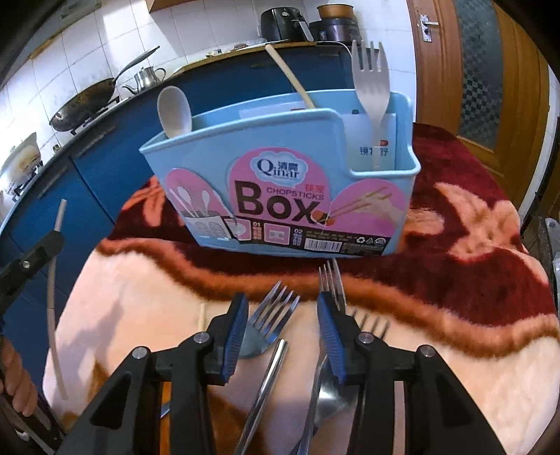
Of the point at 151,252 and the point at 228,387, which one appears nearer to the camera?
the point at 228,387

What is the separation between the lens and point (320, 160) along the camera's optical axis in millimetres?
102

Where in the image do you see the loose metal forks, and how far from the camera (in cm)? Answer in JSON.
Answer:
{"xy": [253, 341], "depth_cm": 12.3}

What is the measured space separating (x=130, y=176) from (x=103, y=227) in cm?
19.9

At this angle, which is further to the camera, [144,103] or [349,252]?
[144,103]

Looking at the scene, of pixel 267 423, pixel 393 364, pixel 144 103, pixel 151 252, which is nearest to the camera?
pixel 393 364

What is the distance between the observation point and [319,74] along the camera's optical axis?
2.504ft

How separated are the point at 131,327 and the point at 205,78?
718mm

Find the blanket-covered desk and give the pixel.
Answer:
[455, 350]

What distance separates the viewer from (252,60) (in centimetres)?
56.1

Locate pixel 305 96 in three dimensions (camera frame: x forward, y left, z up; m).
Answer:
(0.124, -0.017, 0.102)

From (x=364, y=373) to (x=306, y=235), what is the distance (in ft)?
0.327

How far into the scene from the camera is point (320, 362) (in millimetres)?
109

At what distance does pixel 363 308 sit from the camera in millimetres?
125

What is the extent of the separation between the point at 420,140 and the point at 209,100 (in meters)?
0.636

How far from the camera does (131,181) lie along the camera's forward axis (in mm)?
545

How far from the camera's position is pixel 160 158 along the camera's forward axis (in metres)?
0.124

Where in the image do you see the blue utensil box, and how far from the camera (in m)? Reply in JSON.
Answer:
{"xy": [280, 182], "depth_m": 0.118}

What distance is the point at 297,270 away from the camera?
0.156 meters

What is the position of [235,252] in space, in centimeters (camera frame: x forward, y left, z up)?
(18.1, 3.9, -0.8)
